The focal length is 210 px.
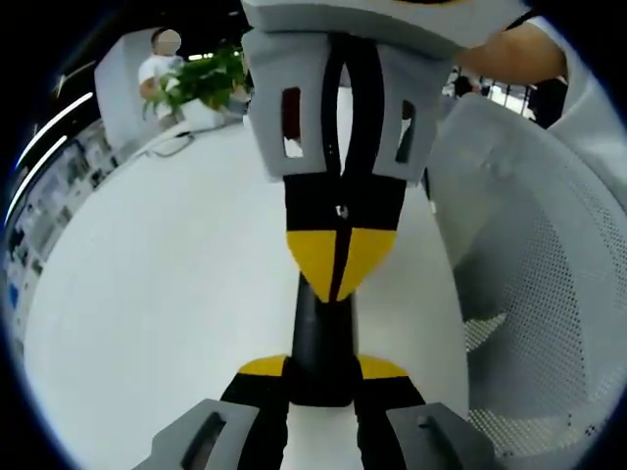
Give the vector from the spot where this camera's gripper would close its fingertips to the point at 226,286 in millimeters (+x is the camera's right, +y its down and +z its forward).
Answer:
(-80, -22, 36)

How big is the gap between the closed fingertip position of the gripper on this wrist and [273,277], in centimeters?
6.4

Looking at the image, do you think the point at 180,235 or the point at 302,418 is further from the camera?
the point at 180,235

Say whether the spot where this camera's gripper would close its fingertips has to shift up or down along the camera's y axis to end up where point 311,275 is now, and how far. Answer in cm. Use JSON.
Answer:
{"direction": "up", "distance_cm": 4.0}

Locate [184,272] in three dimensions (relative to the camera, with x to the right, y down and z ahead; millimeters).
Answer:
(-137, 20, 169)

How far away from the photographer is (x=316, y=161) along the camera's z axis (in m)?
0.069

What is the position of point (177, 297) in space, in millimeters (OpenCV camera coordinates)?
(-134, 41, 152)

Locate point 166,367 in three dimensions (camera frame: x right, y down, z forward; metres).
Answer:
(-0.127, 0.092, 0.110)

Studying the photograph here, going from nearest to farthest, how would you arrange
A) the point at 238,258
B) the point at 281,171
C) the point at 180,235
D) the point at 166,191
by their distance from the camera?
the point at 281,171 → the point at 238,258 → the point at 180,235 → the point at 166,191

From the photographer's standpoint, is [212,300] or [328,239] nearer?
[328,239]

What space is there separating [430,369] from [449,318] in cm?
4.4

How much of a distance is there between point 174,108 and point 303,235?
0.758 m

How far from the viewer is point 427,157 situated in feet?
0.239

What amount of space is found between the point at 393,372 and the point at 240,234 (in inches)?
7.18

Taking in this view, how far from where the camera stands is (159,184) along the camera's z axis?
1.002 ft

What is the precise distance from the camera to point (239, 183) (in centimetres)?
26.5

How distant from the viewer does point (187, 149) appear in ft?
1.386

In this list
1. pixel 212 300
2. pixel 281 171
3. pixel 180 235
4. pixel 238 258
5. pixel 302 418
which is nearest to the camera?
pixel 281 171

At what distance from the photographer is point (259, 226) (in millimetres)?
205

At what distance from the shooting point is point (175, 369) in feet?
0.364

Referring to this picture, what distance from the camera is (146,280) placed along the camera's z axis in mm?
162

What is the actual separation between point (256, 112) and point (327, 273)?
7.4 centimetres

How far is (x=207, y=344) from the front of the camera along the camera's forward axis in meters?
0.128

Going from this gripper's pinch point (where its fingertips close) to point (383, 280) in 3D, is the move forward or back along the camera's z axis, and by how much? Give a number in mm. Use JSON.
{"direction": "forward", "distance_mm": 36}

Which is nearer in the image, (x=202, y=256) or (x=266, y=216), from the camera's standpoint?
(x=202, y=256)

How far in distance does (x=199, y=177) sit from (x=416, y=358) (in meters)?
0.386

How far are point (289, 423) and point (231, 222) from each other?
0.650ft
